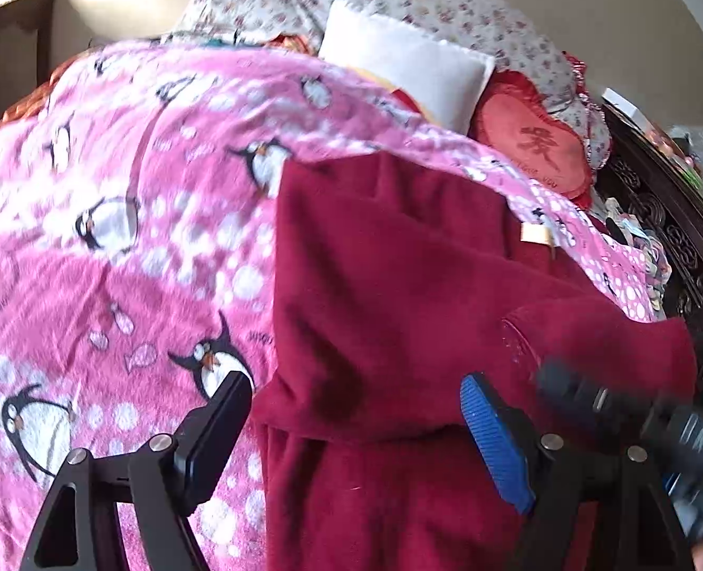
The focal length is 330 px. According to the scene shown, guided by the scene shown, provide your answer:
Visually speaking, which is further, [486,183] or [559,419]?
[486,183]

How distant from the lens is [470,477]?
0.151 meters

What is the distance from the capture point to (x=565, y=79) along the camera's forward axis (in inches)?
25.74

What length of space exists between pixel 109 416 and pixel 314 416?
109 mm

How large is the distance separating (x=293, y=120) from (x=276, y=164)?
2.84 inches

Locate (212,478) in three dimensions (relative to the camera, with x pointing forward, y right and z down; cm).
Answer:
(7.1, -3.8, 5.3)

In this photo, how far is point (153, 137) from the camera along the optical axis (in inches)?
6.60

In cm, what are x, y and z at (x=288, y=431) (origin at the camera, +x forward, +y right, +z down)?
(14.3, -3.0, 7.0)

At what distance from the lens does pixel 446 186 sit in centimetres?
22.6

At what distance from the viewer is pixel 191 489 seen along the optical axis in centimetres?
6.0

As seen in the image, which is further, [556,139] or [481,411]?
[556,139]

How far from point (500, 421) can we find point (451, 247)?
14.7cm

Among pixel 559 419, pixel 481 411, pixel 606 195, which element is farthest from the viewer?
pixel 606 195

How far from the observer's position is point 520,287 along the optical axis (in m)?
0.209

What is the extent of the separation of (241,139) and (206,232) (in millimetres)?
66

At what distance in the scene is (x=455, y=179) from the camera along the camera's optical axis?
231 mm

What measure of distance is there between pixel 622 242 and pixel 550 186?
0.234 metres

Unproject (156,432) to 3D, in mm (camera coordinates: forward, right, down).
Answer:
(129, -98, 74)

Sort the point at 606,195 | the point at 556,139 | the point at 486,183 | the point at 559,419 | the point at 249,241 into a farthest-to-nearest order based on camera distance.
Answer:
the point at 606,195, the point at 556,139, the point at 486,183, the point at 249,241, the point at 559,419

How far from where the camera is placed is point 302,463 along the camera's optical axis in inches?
5.46

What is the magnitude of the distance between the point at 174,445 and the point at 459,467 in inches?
5.88

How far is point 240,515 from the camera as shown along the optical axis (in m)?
0.123

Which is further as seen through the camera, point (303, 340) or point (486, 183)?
point (486, 183)
